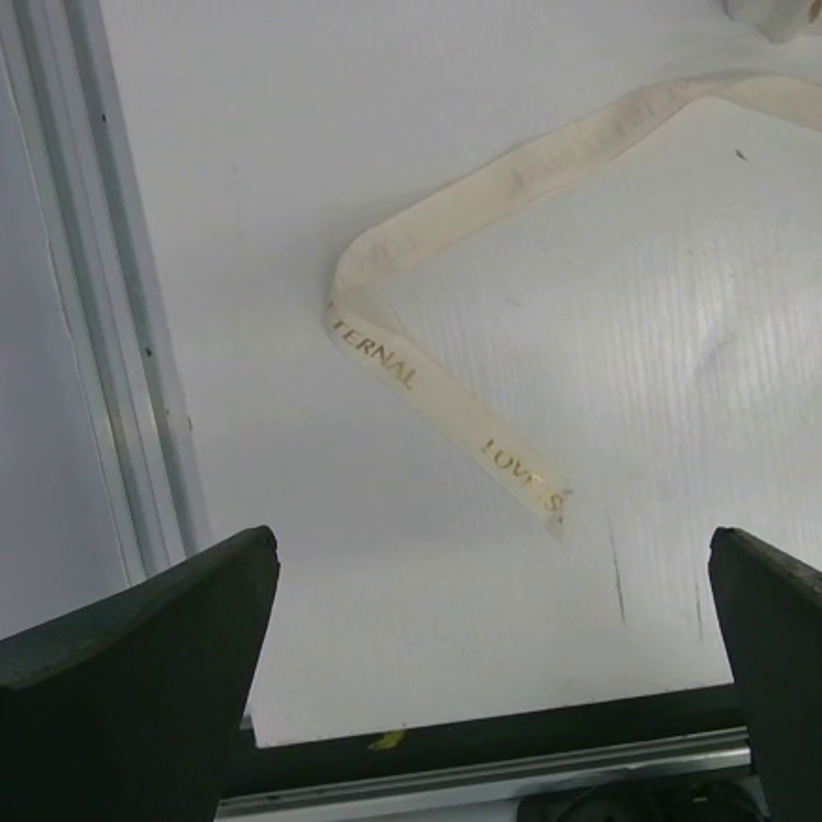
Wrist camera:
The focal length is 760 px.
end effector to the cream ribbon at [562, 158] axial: 10.1 inches
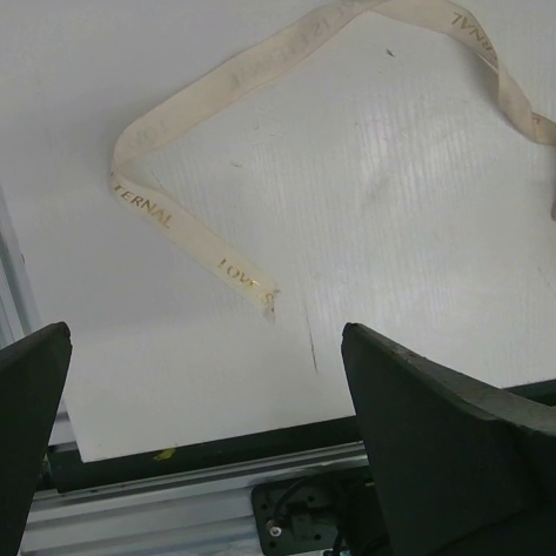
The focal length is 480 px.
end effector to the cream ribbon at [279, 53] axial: 9.6 inches
